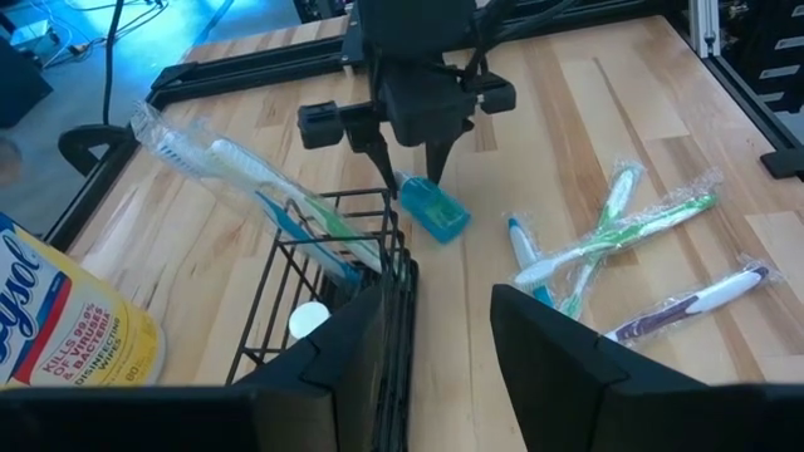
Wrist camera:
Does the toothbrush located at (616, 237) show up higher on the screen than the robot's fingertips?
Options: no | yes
yes
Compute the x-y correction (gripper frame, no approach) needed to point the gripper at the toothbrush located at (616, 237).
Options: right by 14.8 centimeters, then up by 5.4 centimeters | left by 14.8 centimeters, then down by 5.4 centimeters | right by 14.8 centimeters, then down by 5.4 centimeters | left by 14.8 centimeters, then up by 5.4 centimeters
right by 14.8 centimeters, then down by 5.4 centimeters
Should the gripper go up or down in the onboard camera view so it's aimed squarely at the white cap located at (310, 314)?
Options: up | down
down
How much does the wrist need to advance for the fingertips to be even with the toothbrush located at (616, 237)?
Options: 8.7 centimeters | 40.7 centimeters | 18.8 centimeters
18.8 centimeters
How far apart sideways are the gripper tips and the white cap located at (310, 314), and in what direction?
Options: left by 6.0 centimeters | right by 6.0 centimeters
left by 6.0 centimeters
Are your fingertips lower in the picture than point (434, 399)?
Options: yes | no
no
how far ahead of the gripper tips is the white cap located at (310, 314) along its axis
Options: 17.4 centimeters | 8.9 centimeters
8.9 centimeters
